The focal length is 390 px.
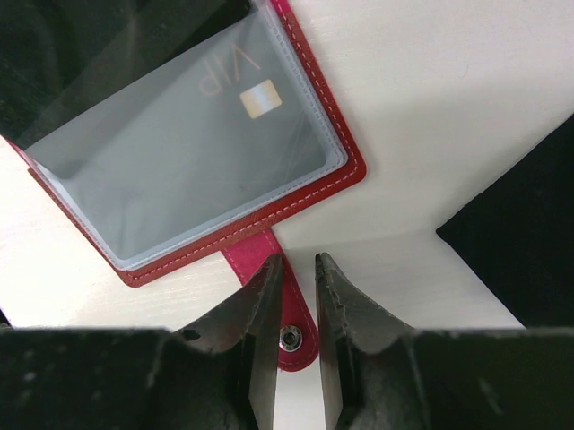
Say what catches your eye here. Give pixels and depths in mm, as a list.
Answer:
- grey VIP credit card [193,151]: 128 mm

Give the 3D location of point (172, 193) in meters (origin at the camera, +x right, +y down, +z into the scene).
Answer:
(-0.039, -0.007, 0.133)

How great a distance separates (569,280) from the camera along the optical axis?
14.1 centimetres

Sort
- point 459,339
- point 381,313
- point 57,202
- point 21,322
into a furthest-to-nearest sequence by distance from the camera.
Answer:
1. point 21,322
2. point 57,202
3. point 381,313
4. point 459,339

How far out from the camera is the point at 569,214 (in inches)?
5.17

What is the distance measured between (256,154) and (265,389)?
72 millimetres

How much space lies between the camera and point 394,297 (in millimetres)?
158

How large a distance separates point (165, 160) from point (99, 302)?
75 millimetres

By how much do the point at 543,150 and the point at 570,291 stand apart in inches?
2.27

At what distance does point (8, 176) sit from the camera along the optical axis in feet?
0.46

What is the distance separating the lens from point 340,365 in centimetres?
6.3

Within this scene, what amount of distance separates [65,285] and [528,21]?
192 millimetres

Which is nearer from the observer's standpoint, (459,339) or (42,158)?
(459,339)

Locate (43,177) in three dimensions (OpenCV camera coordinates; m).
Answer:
(-0.083, -0.013, 0.135)

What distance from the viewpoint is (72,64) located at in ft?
0.38

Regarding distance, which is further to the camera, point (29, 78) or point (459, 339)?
point (29, 78)

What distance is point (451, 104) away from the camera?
0.410ft

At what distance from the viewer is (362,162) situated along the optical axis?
13.2 centimetres
